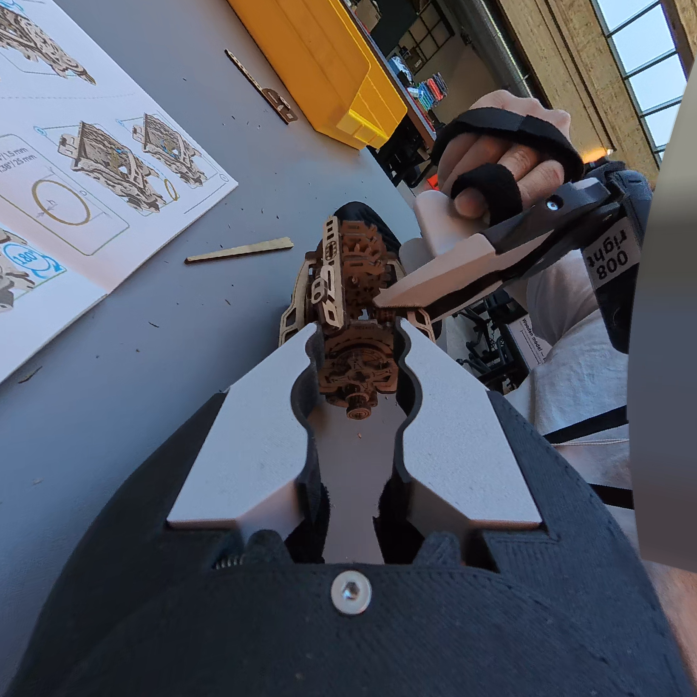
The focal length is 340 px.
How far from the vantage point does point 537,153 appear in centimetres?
19.2

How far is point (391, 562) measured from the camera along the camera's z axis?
180 millimetres

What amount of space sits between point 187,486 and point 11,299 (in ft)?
0.282

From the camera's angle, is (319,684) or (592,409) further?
(592,409)

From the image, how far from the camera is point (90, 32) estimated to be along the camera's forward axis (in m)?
0.213

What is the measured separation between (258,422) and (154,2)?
0.396 metres

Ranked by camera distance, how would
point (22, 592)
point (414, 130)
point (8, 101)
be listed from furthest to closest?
point (414, 130), point (8, 101), point (22, 592)

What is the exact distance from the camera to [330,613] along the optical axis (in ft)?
0.157

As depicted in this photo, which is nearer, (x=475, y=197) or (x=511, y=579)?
(x=511, y=579)

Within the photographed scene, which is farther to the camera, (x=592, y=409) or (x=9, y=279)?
(x=592, y=409)

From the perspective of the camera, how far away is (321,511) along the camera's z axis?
16.3 cm

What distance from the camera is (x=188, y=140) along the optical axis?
233 mm

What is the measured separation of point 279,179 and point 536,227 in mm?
231

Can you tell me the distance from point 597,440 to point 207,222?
0.347 metres

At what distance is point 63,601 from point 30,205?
137 mm

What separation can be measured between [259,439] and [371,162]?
0.695 metres

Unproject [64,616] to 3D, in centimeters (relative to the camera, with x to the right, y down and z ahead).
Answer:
(-4.2, 4.0, 5.3)

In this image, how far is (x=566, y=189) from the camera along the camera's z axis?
169 mm

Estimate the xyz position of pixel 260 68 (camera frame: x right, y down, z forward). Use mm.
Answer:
(-105, -338, 425)

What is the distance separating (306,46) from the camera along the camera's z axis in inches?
17.10

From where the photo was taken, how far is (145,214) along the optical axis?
0.538 ft

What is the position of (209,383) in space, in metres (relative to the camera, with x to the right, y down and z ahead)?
(-0.061, 0.016, 0.153)

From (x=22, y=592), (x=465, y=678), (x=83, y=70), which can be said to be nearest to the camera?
(x=465, y=678)
